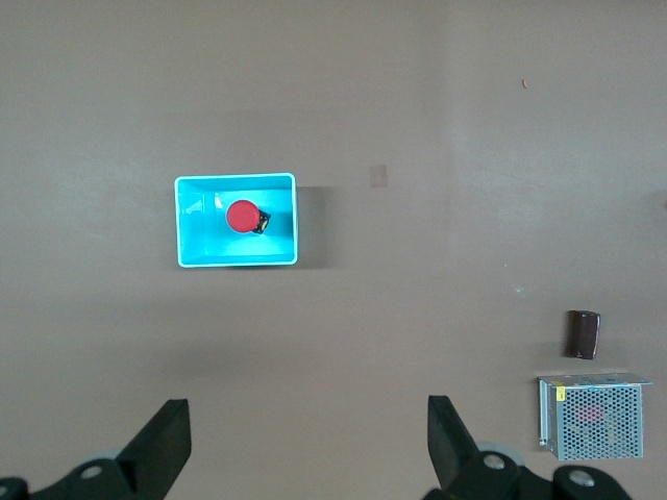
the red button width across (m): 0.038
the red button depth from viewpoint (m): 0.472
